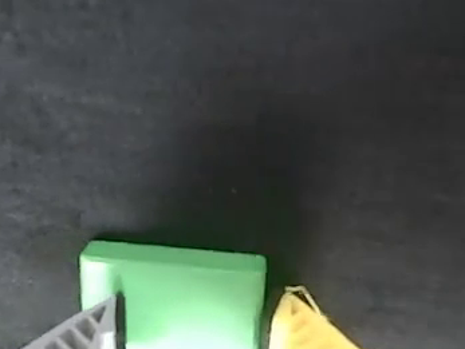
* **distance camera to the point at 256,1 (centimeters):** 11
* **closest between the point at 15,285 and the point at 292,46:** point at 292,46
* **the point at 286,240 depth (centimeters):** 13
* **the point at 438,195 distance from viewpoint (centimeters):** 12
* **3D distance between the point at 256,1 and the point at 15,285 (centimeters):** 8
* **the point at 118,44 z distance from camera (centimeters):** 12
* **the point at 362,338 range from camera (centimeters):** 14
